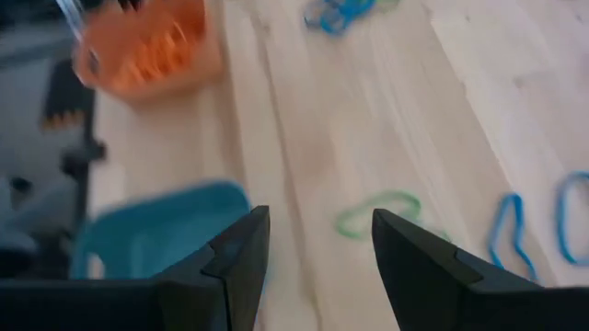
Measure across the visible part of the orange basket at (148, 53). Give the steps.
Physical size ≈ 16.3 cm
Edge pixels: (75, 54), (218, 48)
Apparent size = √((218 − 75)² + (54 − 48)²) = 143 px
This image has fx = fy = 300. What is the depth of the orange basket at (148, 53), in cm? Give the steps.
Depth = focal length × physical size / apparent size = 300 × 16.3 / 143 = 34.2 cm
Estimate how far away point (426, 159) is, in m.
0.279
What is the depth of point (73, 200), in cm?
33.8
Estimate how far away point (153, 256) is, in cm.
29.4
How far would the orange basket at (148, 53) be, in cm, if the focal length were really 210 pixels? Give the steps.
Depth = focal length × physical size / apparent size = 210 × 16.3 / 143 = 23.9 cm
